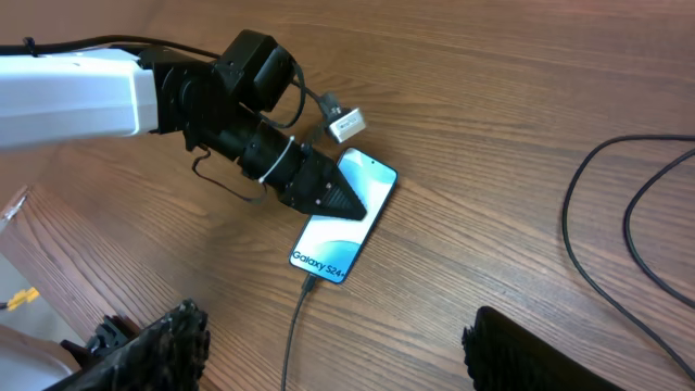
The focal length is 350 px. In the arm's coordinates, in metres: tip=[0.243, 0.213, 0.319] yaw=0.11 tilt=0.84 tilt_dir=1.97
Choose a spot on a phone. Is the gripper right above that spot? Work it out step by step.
Phone: at (331, 239)
Where the gripper would land: (438, 328)
Gap right in the picture ≈ -0.120 m
Gap up in the picture ≈ 0.105 m
Picture right, in the arm's axes = (cos(yaw), sin(yaw)) = (cos(0.11), sin(0.11)) = (0.994, 0.110)
Picture up, in the arm's axes = (-sin(yaw), cos(yaw)) = (-0.110, 0.994)
Move = gap right · picture right + gap up · picture up = -0.120 · (0.994, 0.110) + 0.105 · (-0.110, 0.994) = (-0.131, 0.091) m
New position = tip + move = (0.243, 0.213) + (-0.131, 0.091) = (0.112, 0.304) m
Length of the move = √((-0.131)² + 0.091²) = 0.160 m
Lined up (within 0.02 m)? 0.160 ≥ 0.02, so no
